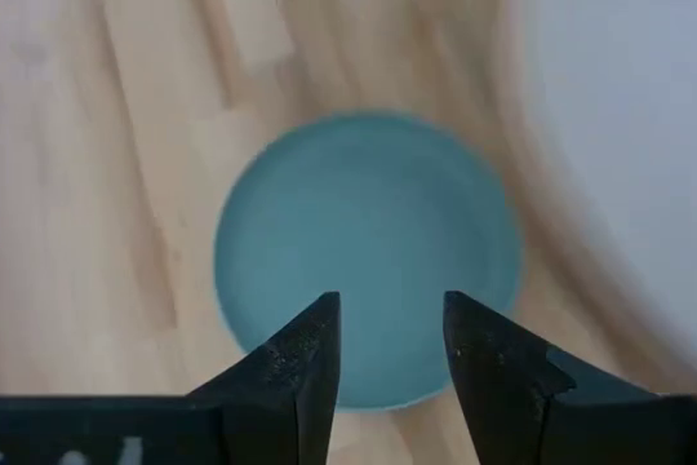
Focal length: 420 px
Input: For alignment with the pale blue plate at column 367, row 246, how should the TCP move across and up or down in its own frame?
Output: left: 0.4 centimetres / down: 5.0 centimetres
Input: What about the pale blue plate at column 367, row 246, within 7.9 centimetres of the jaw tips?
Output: no
